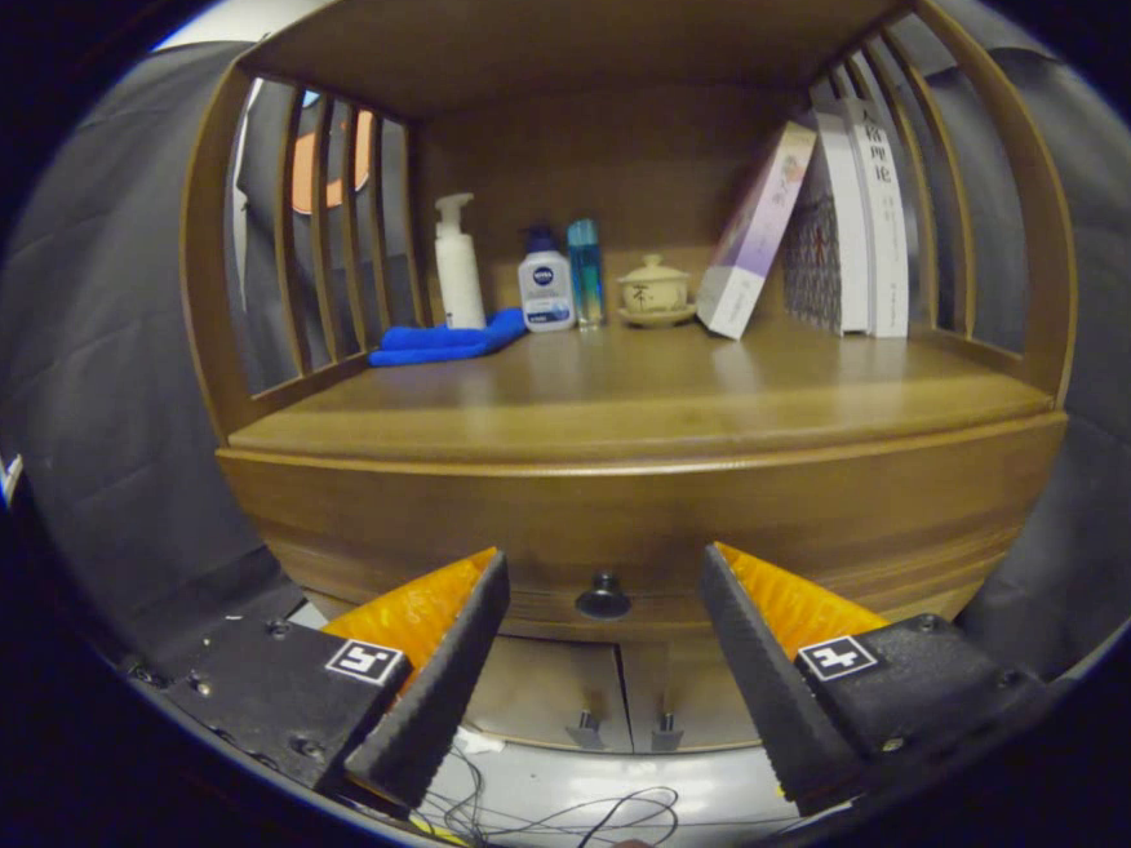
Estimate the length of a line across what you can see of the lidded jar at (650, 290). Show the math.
Actual size ≈ 6.9 cm
Edges: (621, 290), (688, 290)
Size in the image = 688 − 621 = 67 px
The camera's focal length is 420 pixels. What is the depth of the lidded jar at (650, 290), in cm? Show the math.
Distance = focal length × actual size ÷ size in the image = 420 × 6.9 ÷ 67 = 43.3 cm
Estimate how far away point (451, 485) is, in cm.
17.1
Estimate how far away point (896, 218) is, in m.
0.27
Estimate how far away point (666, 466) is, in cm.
15.9
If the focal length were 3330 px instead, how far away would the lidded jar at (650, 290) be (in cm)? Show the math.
Distance = focal length × actual size ÷ size in the image = 3330 × 6.9 ÷ 67 = 342.9 cm
